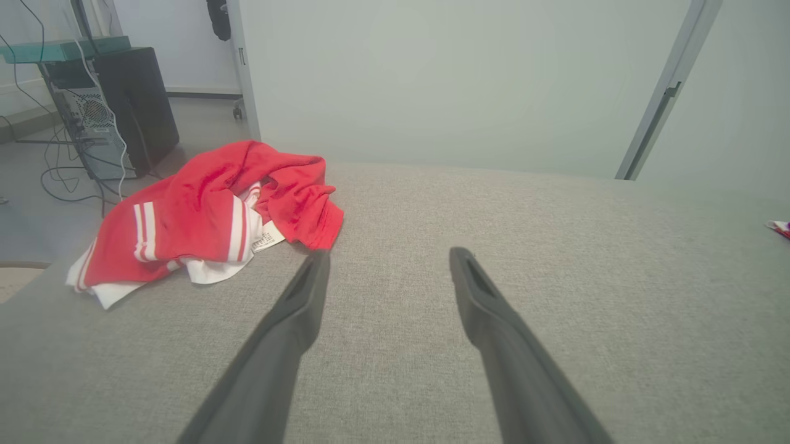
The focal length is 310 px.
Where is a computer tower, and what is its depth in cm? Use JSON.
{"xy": [124, 69], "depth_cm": 109.1}
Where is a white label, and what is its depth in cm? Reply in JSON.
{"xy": [273, 238], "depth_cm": 29.1}
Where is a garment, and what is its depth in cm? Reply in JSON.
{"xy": [187, 222], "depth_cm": 26.0}
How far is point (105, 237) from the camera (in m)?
0.248
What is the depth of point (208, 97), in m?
2.519
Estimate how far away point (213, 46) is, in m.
2.298
